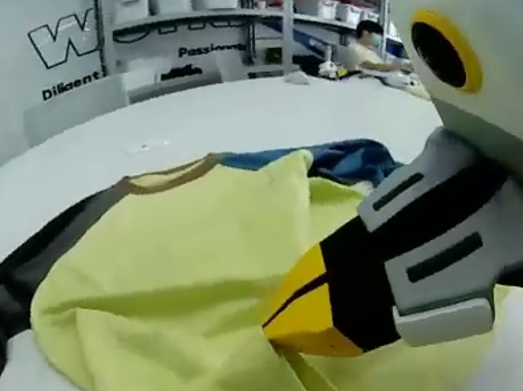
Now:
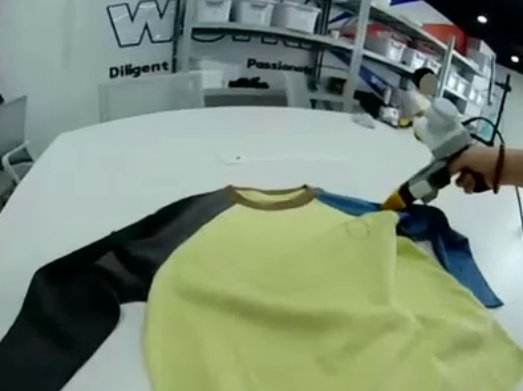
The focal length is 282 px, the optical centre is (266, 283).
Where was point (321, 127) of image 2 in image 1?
[247, 95]
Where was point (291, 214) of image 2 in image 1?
[187, 187]
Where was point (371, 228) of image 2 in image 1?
[275, 176]
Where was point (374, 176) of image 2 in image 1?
[300, 126]
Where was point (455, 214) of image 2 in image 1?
[404, 146]
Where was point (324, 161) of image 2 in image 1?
[241, 123]
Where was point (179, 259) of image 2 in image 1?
[58, 273]
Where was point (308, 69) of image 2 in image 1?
[242, 45]
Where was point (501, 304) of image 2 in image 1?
hidden
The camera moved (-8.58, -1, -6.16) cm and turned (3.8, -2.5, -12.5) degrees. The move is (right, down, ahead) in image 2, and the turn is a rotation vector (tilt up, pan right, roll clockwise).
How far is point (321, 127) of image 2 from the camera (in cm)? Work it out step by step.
Same point in image 1: (247, 95)
Lens distortion: too large to triangulate
Depth by eye ≈ 78.9 cm
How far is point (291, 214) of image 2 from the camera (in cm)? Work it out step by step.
Same point in image 1: (187, 187)
Lens distortion: too large to triangulate
Depth by eye ≈ 36.0 cm
